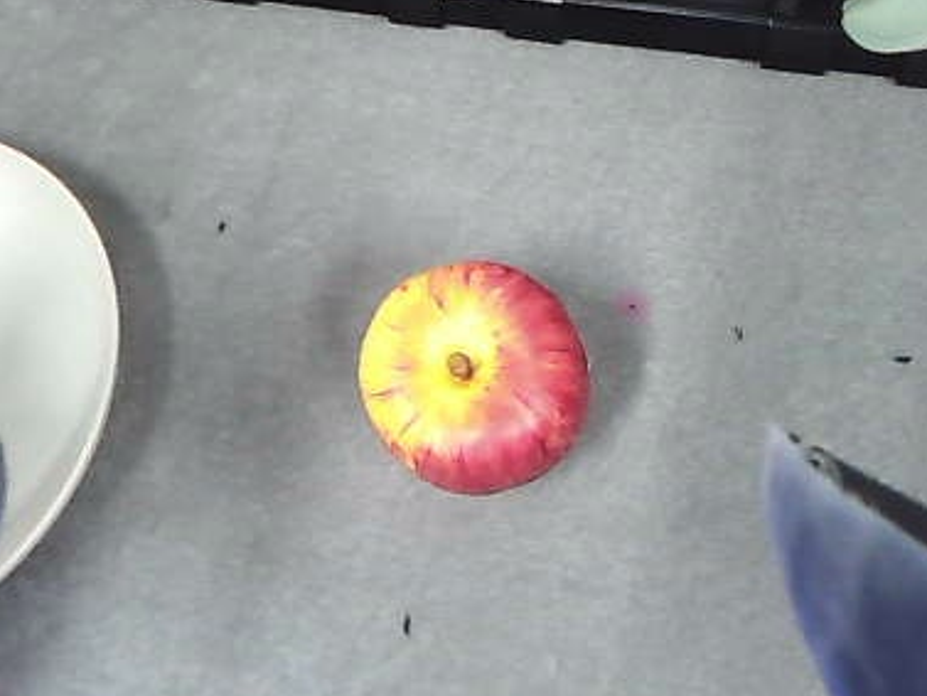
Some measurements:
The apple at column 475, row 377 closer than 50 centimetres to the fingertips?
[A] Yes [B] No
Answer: A
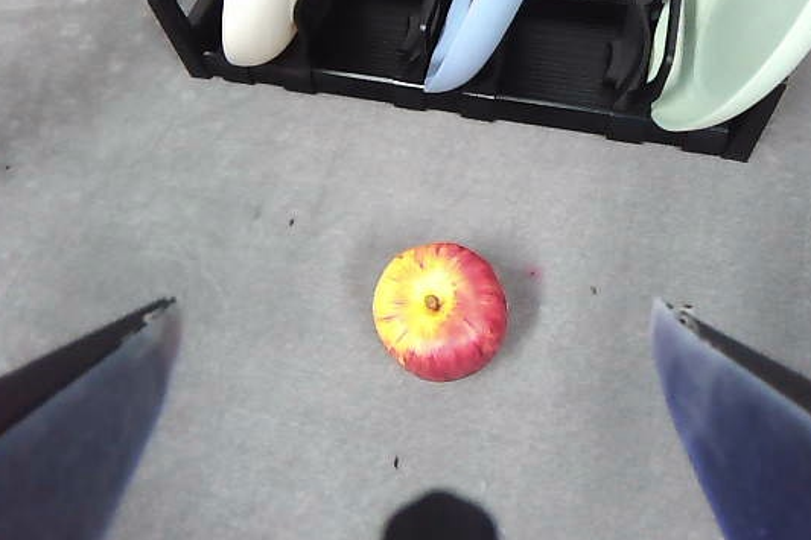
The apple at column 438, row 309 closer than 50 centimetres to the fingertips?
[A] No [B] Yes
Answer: B
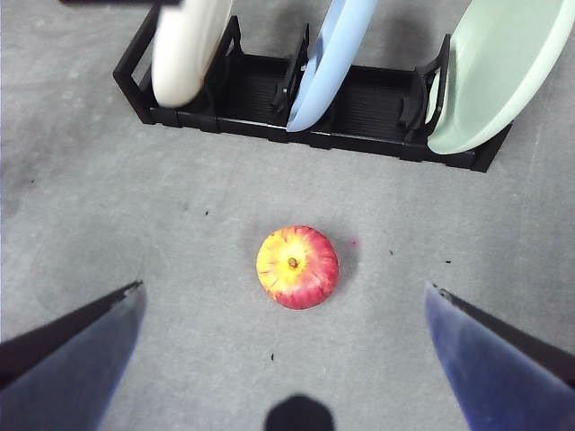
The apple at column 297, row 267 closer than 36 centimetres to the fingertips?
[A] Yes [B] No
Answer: A
